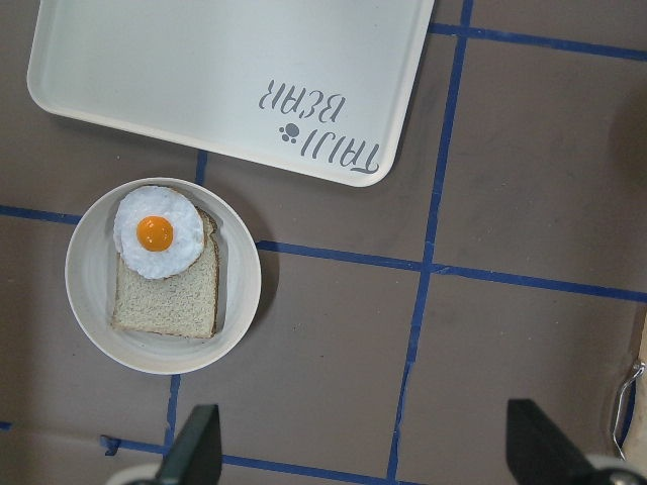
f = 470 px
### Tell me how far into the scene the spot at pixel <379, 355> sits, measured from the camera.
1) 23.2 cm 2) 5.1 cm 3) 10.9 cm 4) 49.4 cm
4) 49.4 cm

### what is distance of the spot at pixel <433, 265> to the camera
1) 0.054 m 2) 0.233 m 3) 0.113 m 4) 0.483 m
4) 0.483 m

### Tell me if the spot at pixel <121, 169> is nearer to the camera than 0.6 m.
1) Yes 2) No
1) Yes

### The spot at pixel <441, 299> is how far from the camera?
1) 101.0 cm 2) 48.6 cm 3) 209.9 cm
2) 48.6 cm

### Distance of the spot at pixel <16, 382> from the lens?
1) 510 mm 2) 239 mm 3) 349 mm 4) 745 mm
1) 510 mm

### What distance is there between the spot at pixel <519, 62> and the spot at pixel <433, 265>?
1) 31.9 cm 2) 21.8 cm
2) 21.8 cm

